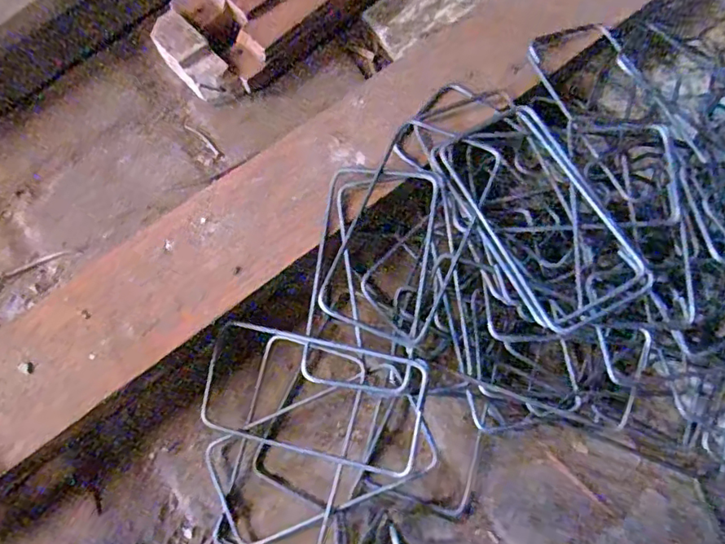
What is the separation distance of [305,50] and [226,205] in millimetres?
239

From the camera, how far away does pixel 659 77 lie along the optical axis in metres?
0.624

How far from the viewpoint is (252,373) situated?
19.56 inches

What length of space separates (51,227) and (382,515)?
1.482 ft

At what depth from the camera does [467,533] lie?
47.9 centimetres

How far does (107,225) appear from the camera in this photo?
56.9cm

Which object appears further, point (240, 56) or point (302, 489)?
point (240, 56)

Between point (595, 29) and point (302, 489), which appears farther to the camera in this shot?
point (595, 29)

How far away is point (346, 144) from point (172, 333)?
24.0 centimetres

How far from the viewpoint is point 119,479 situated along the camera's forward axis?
19.42 inches

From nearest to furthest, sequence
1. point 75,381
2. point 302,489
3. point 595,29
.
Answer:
point 75,381, point 302,489, point 595,29

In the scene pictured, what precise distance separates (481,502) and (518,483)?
4.0 centimetres

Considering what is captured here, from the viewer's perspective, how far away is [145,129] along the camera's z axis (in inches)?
23.67

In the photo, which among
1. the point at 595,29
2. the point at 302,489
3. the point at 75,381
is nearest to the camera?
the point at 75,381

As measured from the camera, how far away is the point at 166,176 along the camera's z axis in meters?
0.591

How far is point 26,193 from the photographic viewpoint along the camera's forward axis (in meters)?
0.572

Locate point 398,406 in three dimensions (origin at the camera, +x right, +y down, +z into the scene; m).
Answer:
(0.036, 0.132, 0.518)

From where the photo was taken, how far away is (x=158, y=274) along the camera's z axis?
47.7cm

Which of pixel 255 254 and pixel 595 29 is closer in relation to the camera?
pixel 255 254

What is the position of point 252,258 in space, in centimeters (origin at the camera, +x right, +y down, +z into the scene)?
(-10.2, -1.2, 48.5)

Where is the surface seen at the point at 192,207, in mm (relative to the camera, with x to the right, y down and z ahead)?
(-161, -61, 499)

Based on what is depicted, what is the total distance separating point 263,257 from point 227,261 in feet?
0.107

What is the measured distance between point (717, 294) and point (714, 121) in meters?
0.199
